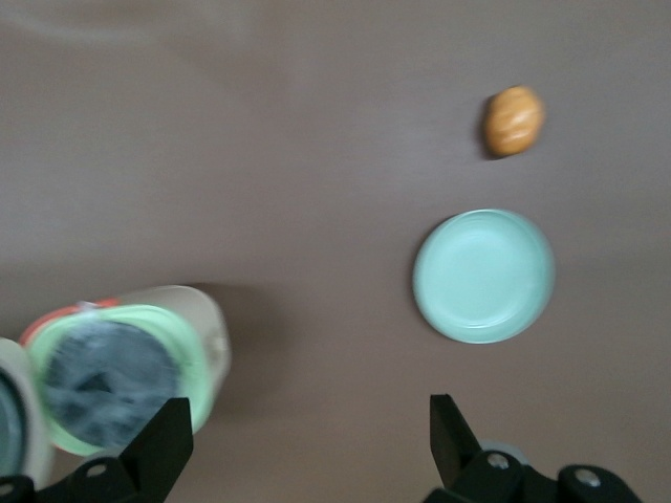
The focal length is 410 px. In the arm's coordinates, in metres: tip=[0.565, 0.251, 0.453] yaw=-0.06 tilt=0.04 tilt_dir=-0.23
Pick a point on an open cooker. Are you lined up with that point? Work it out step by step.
Open cooker: at (116, 373)
Spot straight below the gripper: (323, 248)
Gap right in the picture ≈ -0.195 m
Gap up in the picture ≈ -0.087 m
Picture right, in the arm's axes = (cos(yaw), sin(yaw)) = (cos(-0.06), sin(-0.06)) = (0.998, -0.060)
Picture up, in the arm's axes = (-sin(yaw), cos(yaw)) = (0.060, 0.998)
Move = gap right × picture right + gap up × picture up = -0.195 × (0.998, -0.060) + (-0.087) × (0.060, 0.998) = (-0.200, -0.075) m
New position = tip + move = (0.565, 0.251) + (-0.200, -0.075) = (0.365, 0.176) m
Distance to move = √((-0.200)² + (-0.075)²) = 0.214 m
Lined up (within 0.02 m)? 0.214 ≥ 0.02, so no
